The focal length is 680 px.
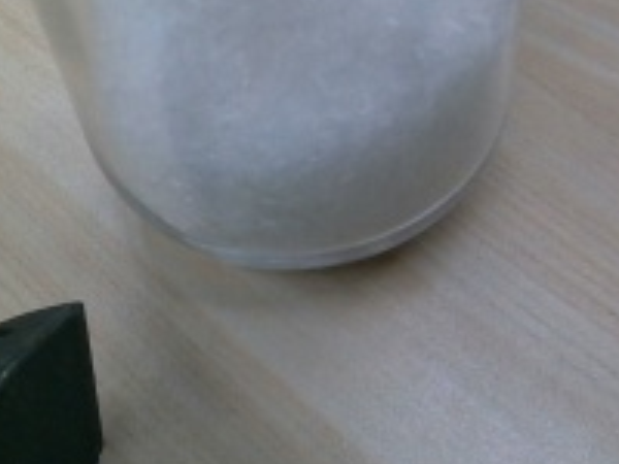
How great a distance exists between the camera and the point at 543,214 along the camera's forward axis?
13.3 cm

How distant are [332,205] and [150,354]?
44 millimetres

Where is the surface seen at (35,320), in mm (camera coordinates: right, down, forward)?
(-33, 11, 83)

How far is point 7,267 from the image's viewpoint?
134 millimetres

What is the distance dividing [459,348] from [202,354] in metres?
0.046

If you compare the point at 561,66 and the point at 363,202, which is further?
the point at 561,66

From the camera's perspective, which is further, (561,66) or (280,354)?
(561,66)

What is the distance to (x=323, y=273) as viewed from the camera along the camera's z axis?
0.129 metres

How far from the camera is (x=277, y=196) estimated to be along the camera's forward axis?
105 mm

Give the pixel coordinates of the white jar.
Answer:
[301,85]

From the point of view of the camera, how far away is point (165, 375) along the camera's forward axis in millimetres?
120

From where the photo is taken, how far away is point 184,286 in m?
0.130

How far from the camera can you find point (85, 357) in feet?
0.285

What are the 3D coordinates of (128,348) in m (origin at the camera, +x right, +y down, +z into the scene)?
(-0.033, 0.021, 0.123)

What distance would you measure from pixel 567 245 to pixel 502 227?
0.043 ft

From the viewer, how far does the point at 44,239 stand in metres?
0.137

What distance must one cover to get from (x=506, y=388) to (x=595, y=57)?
86 mm
